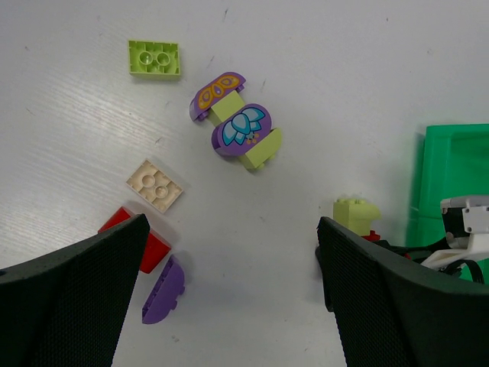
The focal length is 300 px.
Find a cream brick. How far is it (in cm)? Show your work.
Position in the image: (155, 186)
Endpoints: (136, 170), (174, 201)
Span in pixels = sqrt((174 - 136)**2 + (201 - 170)**2) = 49 px
True span ~ 4.7 cm
Distance = focal length * true span / span in pixels = 300 * 4.7 / 49 = 28.8 cm
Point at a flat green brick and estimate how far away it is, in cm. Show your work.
Position in the image: (155, 58)
Endpoints: (128, 57), (179, 60)
Span in pixels = sqrt((179 - 128)**2 + (60 - 57)**2) = 51 px
True span ~ 4.8 cm
Distance = focal length * true span / span in pixels = 300 * 4.8 / 51 = 28.2 cm
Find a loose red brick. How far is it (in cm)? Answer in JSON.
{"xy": [153, 245], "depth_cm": 27.3}
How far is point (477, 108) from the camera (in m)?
0.46
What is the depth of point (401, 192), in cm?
41.2
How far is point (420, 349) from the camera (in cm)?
6.5
